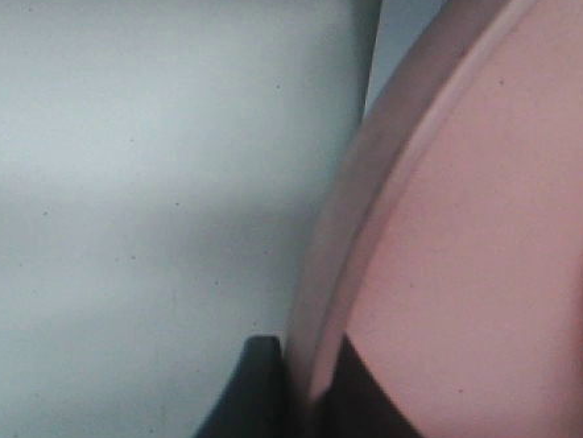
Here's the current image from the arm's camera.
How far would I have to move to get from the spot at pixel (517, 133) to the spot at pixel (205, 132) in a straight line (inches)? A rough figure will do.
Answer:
approximately 5 in
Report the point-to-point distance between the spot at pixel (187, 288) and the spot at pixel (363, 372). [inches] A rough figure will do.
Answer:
approximately 5 in
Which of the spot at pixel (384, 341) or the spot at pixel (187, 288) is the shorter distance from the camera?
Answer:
the spot at pixel (384, 341)
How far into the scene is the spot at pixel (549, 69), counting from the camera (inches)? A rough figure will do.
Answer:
approximately 5 in
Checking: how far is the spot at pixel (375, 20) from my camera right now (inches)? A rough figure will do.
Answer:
approximately 10 in
